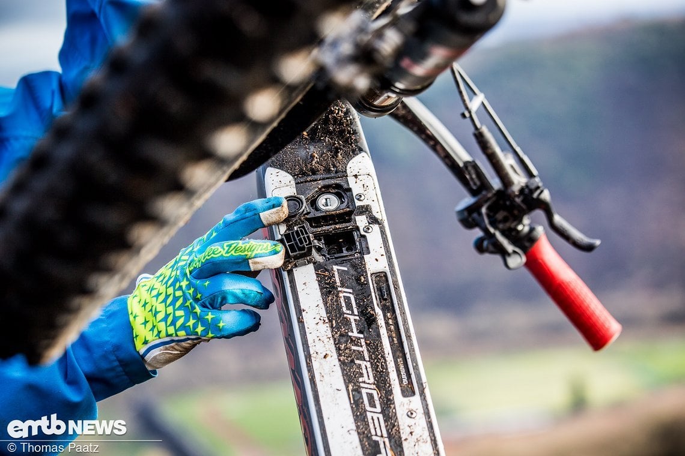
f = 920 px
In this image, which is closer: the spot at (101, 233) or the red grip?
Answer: The spot at (101, 233)
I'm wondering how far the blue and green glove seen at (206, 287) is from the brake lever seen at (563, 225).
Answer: 35.9 centimetres
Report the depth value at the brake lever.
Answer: 90.5 centimetres
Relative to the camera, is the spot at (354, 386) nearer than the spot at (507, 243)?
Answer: Yes
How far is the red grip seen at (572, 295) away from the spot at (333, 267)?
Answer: 24.5 centimetres
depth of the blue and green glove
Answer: 78.1 centimetres
